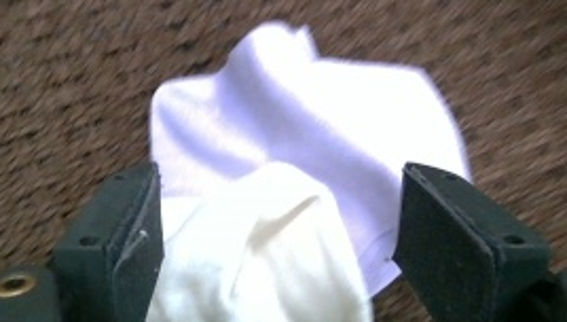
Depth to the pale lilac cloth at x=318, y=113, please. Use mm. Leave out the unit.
148
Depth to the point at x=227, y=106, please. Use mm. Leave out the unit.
174
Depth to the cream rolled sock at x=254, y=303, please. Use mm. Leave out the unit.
99
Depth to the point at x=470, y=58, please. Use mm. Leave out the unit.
223
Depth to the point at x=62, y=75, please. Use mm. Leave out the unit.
183
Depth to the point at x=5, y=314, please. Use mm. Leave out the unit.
58
